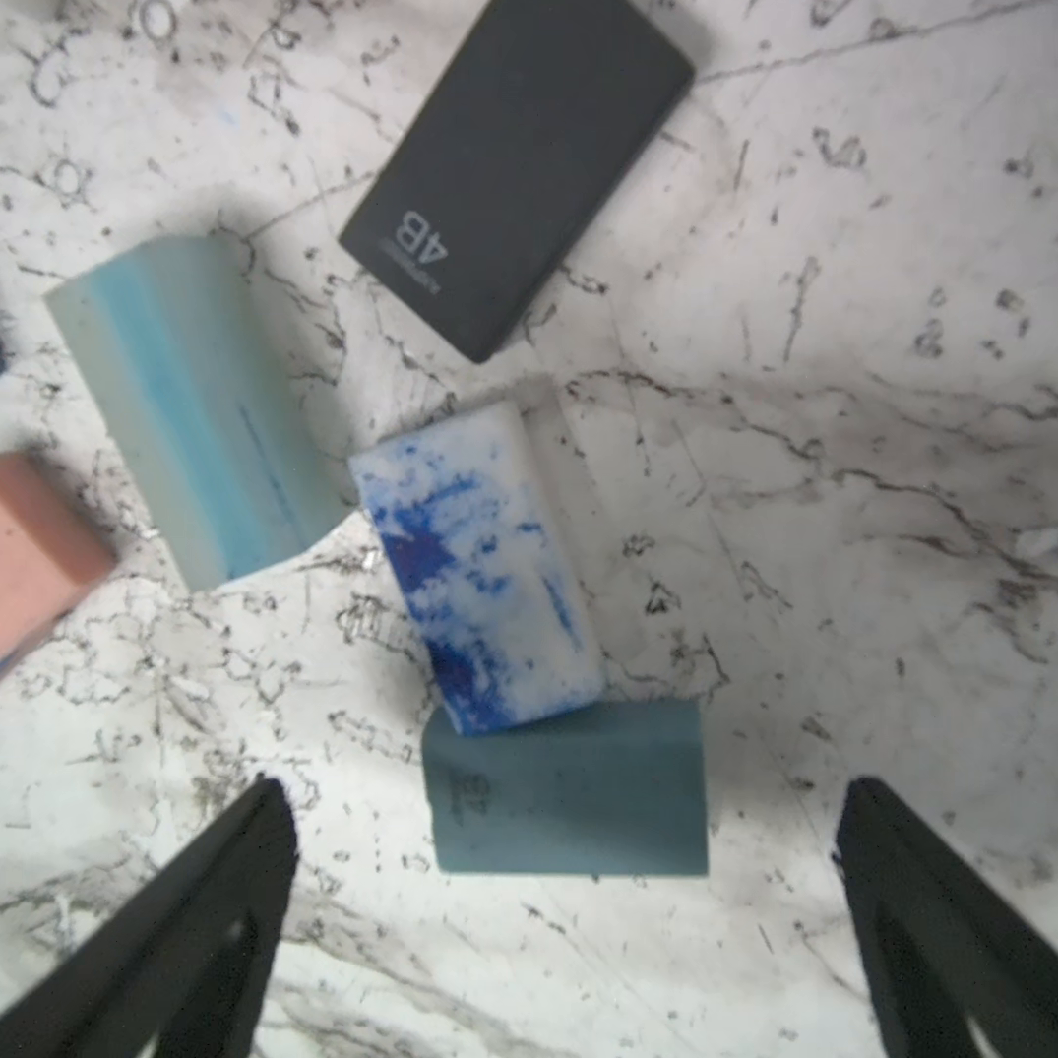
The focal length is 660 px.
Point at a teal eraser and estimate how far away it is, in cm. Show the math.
Position in the image: (580, 794)
Endpoints: (428, 798), (704, 787)
Apparent size = sqrt((704 - 428)^2 + (798 - 787)^2) = 276 px
True size ≈ 4.4 cm
Depth = focal length * true size / apparent size = 660 * 4.4 / 276 = 10.5 cm
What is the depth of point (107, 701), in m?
0.122
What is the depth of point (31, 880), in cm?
13.4
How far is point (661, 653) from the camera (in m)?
0.108
